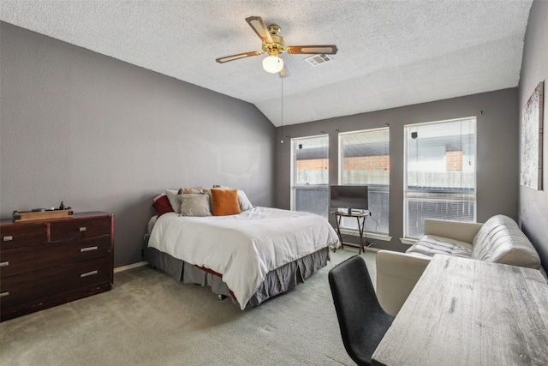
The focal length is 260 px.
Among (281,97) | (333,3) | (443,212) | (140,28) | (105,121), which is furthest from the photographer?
(281,97)

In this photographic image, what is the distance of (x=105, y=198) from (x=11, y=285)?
50.6 inches

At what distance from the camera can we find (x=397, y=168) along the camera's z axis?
4.31 m

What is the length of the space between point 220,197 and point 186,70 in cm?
191

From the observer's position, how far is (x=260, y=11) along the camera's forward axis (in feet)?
7.68

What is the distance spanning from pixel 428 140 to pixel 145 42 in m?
4.24

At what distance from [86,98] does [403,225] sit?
4.93m

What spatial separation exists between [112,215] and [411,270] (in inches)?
121

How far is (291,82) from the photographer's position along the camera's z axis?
4.14 m

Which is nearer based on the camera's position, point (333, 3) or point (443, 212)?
point (333, 3)

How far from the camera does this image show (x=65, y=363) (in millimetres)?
1743

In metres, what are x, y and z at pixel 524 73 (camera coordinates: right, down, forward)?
(2.73, -1.20, 2.78)

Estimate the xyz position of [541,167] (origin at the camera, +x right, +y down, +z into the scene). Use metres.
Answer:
(1.89, -0.11, 1.80)

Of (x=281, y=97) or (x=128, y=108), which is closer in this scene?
(x=128, y=108)

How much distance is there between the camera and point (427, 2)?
2.19m

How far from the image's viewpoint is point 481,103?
362cm

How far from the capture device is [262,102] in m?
5.22

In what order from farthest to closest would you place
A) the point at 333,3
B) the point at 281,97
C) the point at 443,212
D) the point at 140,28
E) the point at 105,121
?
the point at 281,97, the point at 443,212, the point at 105,121, the point at 140,28, the point at 333,3

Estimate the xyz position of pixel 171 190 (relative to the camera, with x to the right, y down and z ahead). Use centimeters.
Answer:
(-156, 12, 388)

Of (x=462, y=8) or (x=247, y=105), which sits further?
(x=247, y=105)

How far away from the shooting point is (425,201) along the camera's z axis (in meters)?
4.14

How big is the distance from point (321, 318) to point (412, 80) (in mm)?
3427

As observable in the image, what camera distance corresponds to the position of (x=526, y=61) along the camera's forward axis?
2625 millimetres
